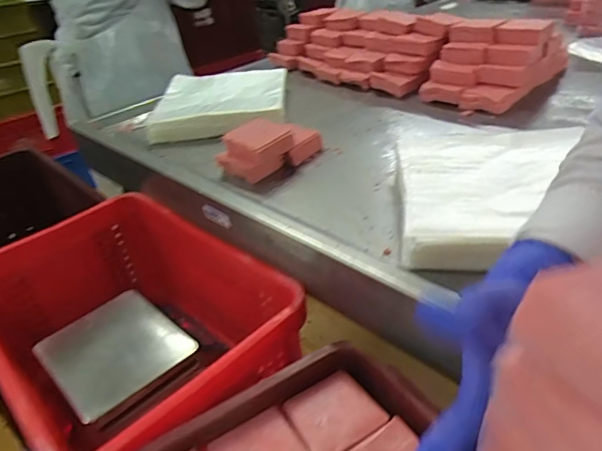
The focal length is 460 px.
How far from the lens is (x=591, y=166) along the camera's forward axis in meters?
0.335

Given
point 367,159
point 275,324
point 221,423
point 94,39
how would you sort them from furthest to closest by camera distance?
point 94,39, point 367,159, point 275,324, point 221,423

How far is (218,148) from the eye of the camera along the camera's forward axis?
937mm

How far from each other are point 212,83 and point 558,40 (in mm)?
835

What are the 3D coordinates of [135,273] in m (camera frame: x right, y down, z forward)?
(-0.366, 0.106, 1.025)

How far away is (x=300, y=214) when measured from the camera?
2.306 feet

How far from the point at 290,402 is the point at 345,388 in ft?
0.221

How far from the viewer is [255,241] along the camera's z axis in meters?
0.720

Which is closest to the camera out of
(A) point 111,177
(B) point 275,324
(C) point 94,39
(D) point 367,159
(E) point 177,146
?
(B) point 275,324

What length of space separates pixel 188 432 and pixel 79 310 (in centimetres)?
58.5

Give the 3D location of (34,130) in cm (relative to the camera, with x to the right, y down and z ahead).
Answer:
(-134.7, -48.2, 233.6)

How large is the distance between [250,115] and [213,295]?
15.59 inches

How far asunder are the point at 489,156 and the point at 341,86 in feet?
2.008

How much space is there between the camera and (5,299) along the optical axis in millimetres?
856

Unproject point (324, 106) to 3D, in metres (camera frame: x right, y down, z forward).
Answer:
(0.057, -0.282, 1.096)

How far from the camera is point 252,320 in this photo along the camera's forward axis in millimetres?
793

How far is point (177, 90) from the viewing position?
1159 millimetres

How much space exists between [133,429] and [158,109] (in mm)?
773

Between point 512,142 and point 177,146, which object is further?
point 177,146

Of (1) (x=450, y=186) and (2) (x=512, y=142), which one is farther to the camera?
(2) (x=512, y=142)

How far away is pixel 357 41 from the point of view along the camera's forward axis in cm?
126.6

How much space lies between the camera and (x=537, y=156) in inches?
26.79

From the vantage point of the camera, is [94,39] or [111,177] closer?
[111,177]
